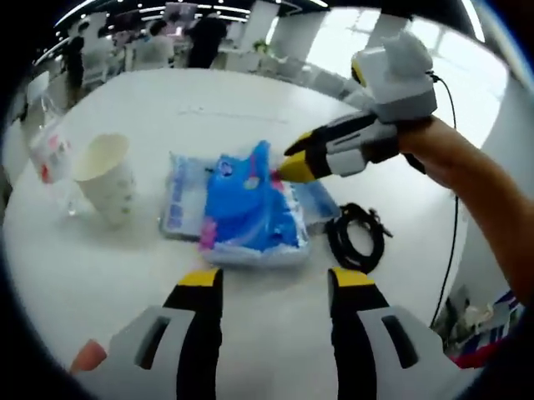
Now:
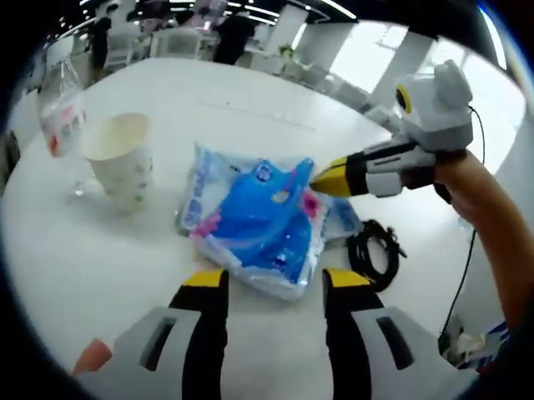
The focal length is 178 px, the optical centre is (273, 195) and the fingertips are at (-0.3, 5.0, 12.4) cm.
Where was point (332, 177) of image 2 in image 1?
[293, 164]
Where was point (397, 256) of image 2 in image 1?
[382, 236]
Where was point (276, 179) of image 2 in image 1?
[237, 170]
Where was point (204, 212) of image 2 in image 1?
[184, 215]
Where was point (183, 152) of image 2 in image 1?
[161, 161]
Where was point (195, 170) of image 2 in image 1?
[172, 177]
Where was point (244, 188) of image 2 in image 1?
[216, 185]
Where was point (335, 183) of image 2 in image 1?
[298, 169]
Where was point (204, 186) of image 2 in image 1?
[182, 190]
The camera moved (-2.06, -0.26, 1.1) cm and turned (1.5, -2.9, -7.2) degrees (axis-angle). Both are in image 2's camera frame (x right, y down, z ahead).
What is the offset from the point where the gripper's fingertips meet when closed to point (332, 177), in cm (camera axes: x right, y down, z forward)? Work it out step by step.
In image 1: (293, 164)
Lens distortion: small
Without the rotation = (293, 164) rotated by (-1.5, 2.9, 7.2) degrees = (306, 172)
Parallax in x = 306 - 332 = -26 px
Pixels from centre = 306 - 273 = 33 px
Depth = (focal length · move right - pixels from centre · move ahead) / parallax = (178 · (-2.06) - 33 · 1.1) / (-26) = (-366.68 - 36.3) / (-26) = -402.98 / (-26) = 15.5 cm
Right of the camera ≈ 5.3 cm
Down from the camera ≈ -1.6 cm
From the fingertips = (right, down, depth) - fingertips = (5.3, -1.6, 15.5) - (-0.3, 5.0, 12.4) = (5.6, -6.6, 3.1) cm
Between the fingers? no
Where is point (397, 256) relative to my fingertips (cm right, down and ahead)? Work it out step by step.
In image 1: (382, 236)
Lens distortion: too large to triangulate
Estimated depth ≈ 21.5 cm
Right of the camera ≈ 19.3 cm
Down from the camera ≈ 9.5 cm
From the fingertips = (right, down, depth) - fingertips = (19.3, 9.5, 21.5) - (-0.3, 5.0, 12.4) = (19.6, 4.5, 9.1) cm
Between the fingers? no
